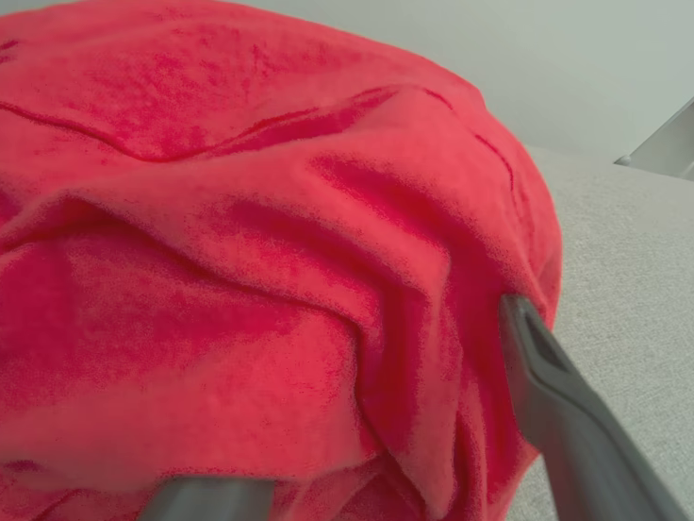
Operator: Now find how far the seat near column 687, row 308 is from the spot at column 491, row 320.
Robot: roughly 36.6 centimeters
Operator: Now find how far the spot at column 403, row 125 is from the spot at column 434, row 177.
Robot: roughly 1.6 centimeters
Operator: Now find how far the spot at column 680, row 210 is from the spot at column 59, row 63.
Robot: roughly 62.3 centimeters
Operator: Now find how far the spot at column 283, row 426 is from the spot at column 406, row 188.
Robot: roughly 4.8 centimeters
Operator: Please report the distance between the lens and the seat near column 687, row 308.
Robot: Close to 36.1 centimeters.
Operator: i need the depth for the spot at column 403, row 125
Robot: It's 9.6 centimeters away.
